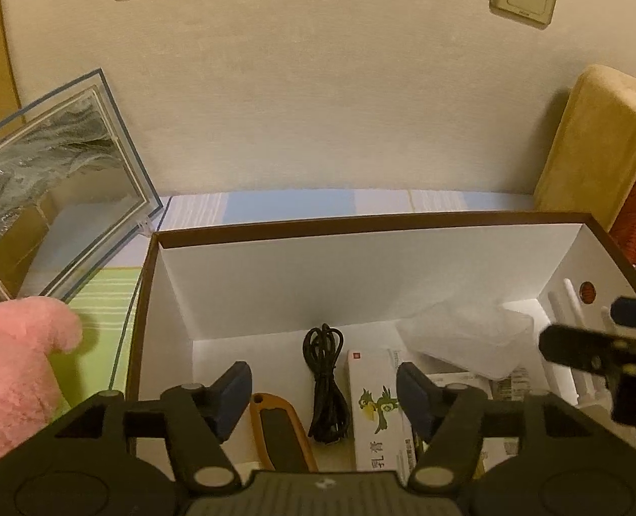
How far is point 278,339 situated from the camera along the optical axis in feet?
0.958

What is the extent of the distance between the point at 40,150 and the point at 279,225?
0.778 feet

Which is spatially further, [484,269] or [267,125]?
[267,125]

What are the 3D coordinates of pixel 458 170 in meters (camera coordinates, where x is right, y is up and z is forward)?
(0.180, 0.115, 0.450)

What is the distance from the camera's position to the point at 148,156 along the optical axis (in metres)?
0.381

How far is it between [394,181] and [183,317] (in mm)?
305

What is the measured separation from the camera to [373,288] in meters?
0.274

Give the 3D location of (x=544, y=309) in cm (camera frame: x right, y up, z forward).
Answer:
(22.7, -4.9, 32.4)

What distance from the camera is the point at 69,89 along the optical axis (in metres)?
0.271

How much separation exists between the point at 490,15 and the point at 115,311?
476mm

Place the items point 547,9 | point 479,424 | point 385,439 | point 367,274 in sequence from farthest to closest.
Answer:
point 547,9 > point 367,274 > point 385,439 > point 479,424

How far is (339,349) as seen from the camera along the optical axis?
0.897 ft

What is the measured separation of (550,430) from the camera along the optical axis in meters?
0.073

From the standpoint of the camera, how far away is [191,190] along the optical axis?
16.68 inches

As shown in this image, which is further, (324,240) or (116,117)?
(116,117)

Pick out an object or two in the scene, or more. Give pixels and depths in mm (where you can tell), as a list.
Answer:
- orange utility knife (280,432): 221 mm
- green bird (378,411): 227 mm
- coiled black cable (323,386)
- brown-rimmed box (360,220): 228 mm

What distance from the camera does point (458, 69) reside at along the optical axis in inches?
13.93

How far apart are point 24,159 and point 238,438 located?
0.289m
